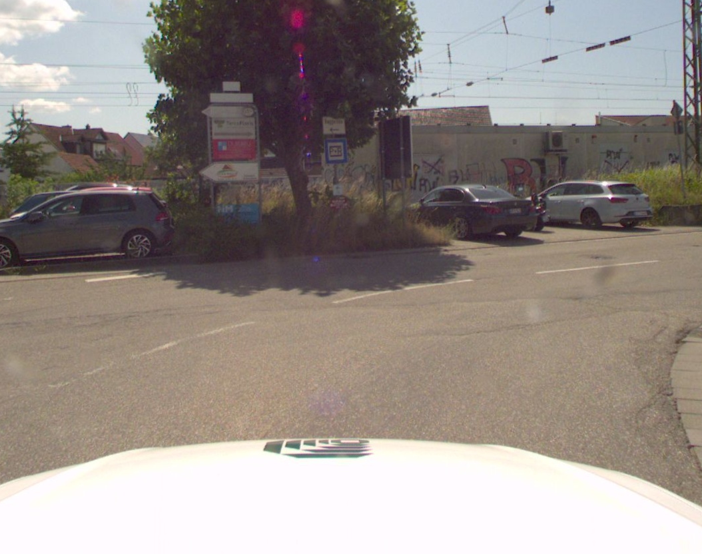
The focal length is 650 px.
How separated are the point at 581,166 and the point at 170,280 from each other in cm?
2018

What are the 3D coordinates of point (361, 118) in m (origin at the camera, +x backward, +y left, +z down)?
(-15.55, -0.21, -3.85)

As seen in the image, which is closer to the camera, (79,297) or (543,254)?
(79,297)

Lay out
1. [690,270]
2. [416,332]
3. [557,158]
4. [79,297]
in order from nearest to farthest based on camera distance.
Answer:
[416,332]
[79,297]
[690,270]
[557,158]

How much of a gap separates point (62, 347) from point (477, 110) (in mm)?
64217

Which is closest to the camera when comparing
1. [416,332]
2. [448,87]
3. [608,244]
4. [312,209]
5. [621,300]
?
[416,332]

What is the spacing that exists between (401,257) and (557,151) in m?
14.5

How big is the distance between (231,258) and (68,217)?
3.32 metres

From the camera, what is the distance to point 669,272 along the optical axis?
37.1ft

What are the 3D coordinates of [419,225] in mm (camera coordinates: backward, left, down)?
(-15645, -1600, -1259)

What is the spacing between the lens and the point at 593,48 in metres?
25.5

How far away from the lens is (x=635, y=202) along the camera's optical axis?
1875 centimetres

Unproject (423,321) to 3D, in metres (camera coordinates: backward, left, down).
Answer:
(-7.61, -0.79, 0.48)

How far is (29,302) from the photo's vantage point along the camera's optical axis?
360 inches

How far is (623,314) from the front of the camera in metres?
8.00

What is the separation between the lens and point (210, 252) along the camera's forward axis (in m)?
13.1

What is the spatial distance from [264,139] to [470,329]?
35.6ft

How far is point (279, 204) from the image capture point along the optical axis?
55.1 ft

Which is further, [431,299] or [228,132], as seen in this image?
[228,132]

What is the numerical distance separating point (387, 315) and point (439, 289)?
6.82 ft

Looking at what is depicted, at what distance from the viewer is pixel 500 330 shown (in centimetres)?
716

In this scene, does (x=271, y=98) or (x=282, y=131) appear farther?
(x=282, y=131)

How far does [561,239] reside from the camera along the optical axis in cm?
1653
